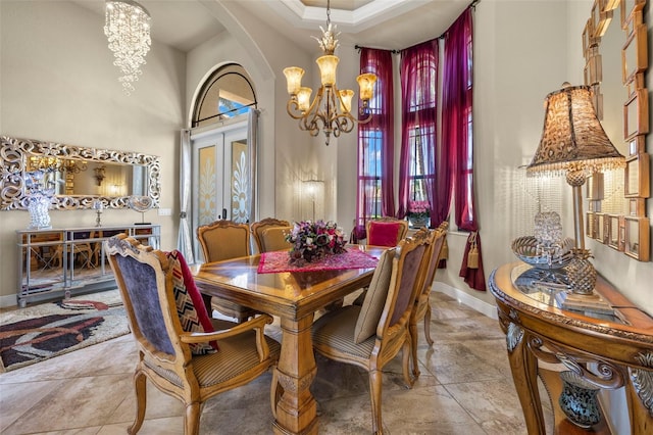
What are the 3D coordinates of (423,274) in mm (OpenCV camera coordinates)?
(659, 383, 1886)

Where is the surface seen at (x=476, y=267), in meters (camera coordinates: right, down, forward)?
(1.74, 0.57, 3.22)

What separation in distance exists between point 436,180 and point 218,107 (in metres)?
3.99

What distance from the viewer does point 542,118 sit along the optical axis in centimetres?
270

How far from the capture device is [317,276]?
1.80 meters

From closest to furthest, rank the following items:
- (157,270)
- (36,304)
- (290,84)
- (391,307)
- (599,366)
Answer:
(599,366)
(157,270)
(391,307)
(290,84)
(36,304)

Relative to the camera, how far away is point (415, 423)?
155 centimetres

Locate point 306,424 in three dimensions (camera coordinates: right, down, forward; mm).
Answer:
(-100, 1041, 1406)

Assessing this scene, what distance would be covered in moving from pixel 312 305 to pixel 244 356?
16.2 inches

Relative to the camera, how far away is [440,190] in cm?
390

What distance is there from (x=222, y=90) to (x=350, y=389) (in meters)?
5.15

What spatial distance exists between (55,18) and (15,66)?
890mm

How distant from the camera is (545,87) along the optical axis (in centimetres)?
267

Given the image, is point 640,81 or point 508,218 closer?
point 640,81

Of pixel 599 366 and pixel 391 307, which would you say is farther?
pixel 391 307

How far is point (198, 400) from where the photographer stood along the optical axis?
3.85 ft

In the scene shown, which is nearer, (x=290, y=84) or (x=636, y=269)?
(x=636, y=269)

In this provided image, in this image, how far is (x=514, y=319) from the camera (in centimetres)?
104

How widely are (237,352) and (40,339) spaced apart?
2468 millimetres

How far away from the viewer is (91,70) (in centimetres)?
406

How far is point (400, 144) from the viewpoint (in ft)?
14.4

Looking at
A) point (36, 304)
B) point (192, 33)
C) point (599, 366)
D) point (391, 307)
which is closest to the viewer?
point (599, 366)

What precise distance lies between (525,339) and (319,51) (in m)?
4.86
